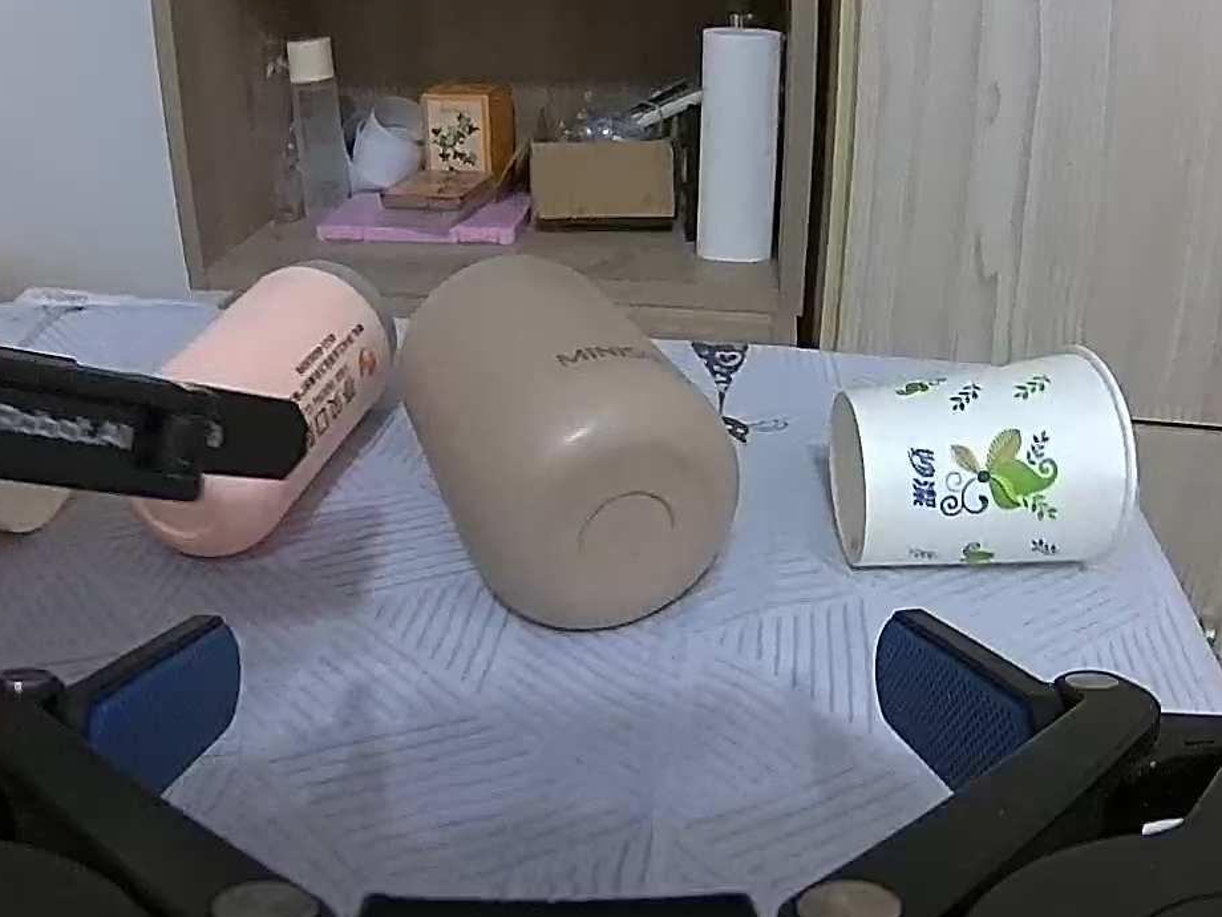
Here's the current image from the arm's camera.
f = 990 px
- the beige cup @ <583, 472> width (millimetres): 73
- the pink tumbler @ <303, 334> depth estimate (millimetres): 317
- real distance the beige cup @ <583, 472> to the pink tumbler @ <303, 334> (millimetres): 126
